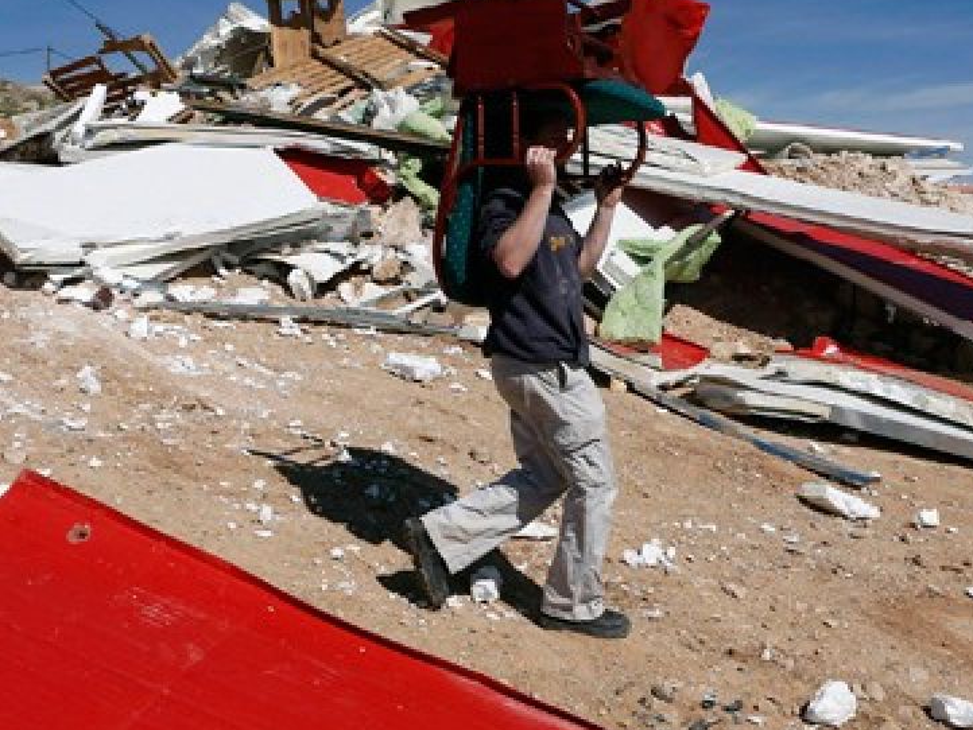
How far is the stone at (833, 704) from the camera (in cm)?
295.1
